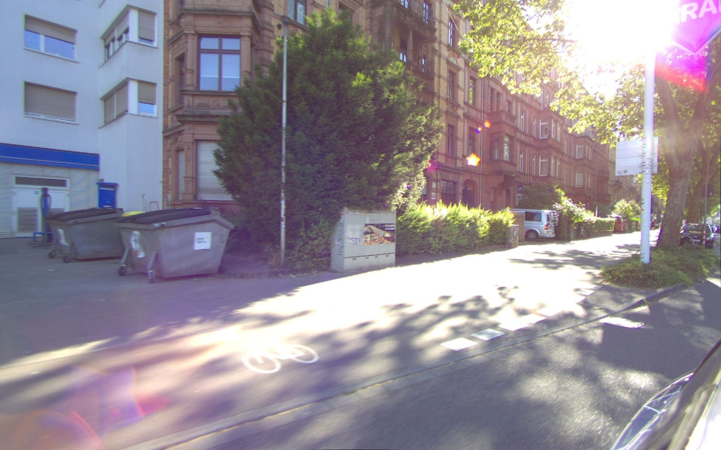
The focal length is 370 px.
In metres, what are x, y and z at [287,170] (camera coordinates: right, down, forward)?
(-1.61, -1.14, 8.76)

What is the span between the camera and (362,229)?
369 inches

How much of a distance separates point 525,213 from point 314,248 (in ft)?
47.1

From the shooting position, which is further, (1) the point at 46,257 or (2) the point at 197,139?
(2) the point at 197,139

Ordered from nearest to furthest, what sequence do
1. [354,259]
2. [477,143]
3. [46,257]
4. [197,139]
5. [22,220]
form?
[354,259]
[46,257]
[197,139]
[22,220]
[477,143]

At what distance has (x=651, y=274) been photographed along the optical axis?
9078mm

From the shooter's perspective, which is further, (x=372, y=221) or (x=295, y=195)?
(x=372, y=221)

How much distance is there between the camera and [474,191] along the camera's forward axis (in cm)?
2855

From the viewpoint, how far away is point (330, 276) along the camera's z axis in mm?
8330

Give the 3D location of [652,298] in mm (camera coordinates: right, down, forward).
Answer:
(5948, 1501, 7464)

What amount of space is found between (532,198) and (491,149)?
4.88 m

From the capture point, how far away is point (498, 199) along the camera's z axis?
101 feet

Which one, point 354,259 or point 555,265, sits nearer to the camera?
point 354,259

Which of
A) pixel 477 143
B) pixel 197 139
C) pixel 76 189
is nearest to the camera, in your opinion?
pixel 197 139

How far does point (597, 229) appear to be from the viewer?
3120 centimetres

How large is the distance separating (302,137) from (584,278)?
7379 mm

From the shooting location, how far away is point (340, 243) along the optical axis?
9067 mm

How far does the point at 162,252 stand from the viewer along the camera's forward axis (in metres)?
7.15

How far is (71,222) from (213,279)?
5.36 metres

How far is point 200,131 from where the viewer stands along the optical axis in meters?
13.1

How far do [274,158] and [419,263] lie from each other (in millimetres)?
4968

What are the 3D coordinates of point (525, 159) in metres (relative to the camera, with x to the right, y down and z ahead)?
(16.41, -5.67, 36.10)

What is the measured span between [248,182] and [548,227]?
19901 mm
